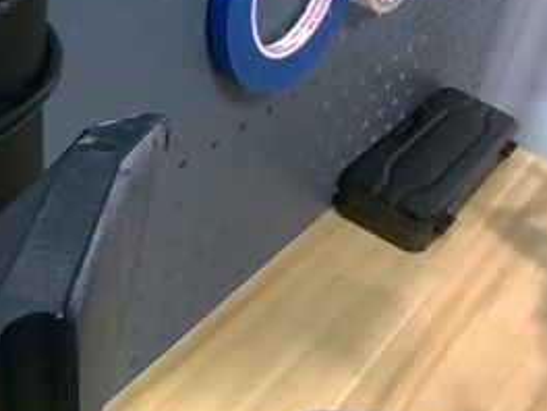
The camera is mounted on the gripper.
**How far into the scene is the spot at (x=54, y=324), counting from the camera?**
3.3 inches.

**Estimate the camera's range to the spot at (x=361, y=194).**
23.8 inches.

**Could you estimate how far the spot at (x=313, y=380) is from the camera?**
19.8 inches.

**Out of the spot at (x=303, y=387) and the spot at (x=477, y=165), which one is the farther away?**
The spot at (x=477, y=165).

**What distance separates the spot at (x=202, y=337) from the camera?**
20.3 inches.

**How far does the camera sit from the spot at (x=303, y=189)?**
22.0 inches.

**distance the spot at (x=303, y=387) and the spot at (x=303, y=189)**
5.2 inches.

